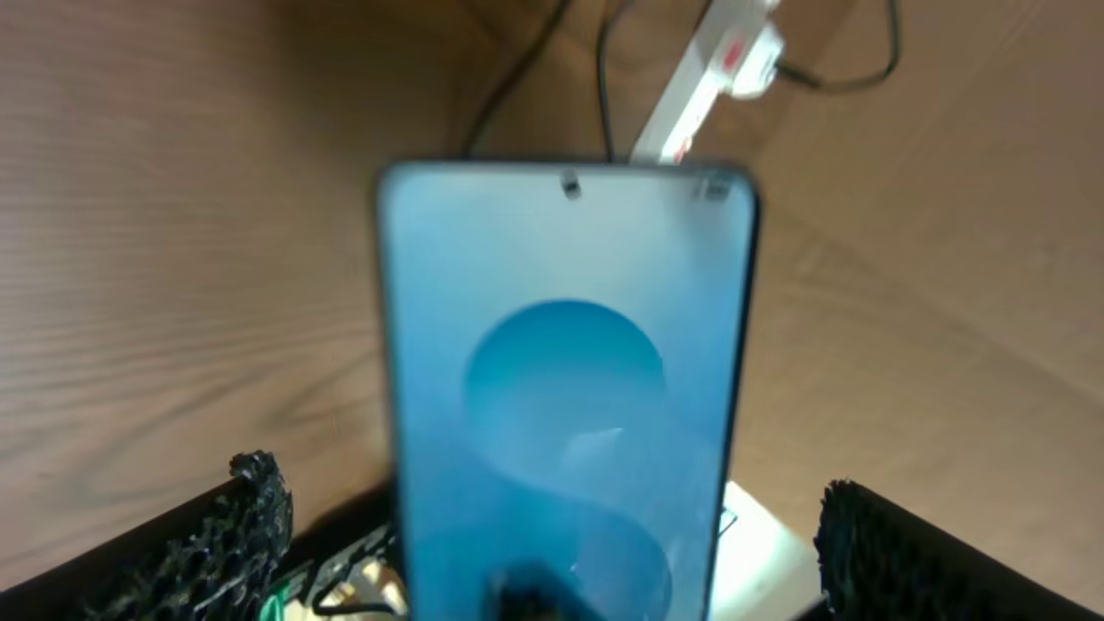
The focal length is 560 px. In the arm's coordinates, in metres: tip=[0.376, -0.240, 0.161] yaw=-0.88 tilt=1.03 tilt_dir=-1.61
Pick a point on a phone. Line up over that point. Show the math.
Phone: pixel (564, 268)
Where the gripper would land: (382, 363)
Offset right in the picture ≈ 0.032 m
Offset up in the picture ≈ 0.014 m
Picture right, in the arm's axes = (cos(yaw), sin(yaw)) = (cos(-0.88), sin(-0.88)) = (0.637, -0.771)
Picture up, in the arm's axes = (-sin(yaw), cos(yaw)) = (0.771, 0.637)
Move = offset right × picture right + offset up × picture up = 0.032 × (0.637, -0.771) + 0.014 × (0.771, 0.637) = (0.031, -0.016) m
New position = tip + move = (0.376, -0.240) + (0.031, -0.016) = (0.407, -0.256) m
Distance to move = √(0.031² + (-0.016)²) = 0.035 m
Already lined up (within 0.02 m)? 0.035 ≥ 0.02, so no
